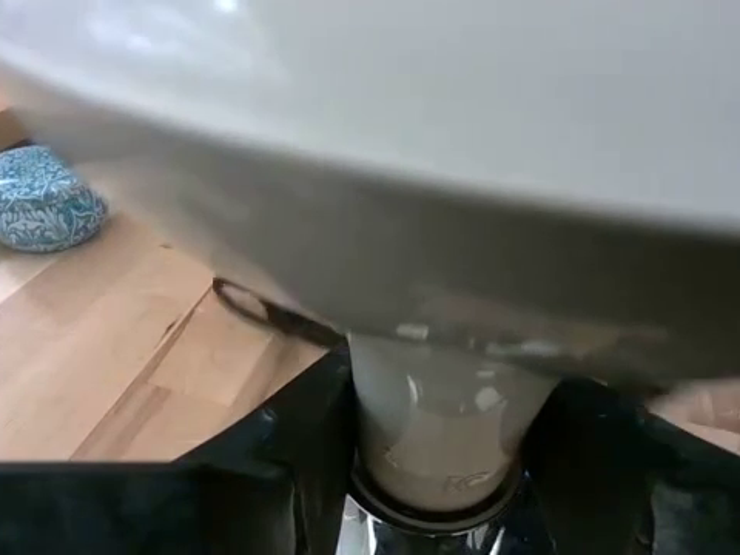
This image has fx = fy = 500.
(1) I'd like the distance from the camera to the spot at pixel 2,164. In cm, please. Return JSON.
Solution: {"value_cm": 24.0}
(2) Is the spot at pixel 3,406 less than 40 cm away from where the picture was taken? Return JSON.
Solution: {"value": true}
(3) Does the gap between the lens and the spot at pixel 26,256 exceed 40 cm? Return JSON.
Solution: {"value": false}
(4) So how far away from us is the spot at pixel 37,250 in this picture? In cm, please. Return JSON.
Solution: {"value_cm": 24.2}
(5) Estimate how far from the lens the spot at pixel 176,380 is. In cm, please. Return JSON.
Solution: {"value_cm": 19.7}
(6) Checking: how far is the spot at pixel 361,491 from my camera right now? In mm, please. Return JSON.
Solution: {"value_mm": 89}
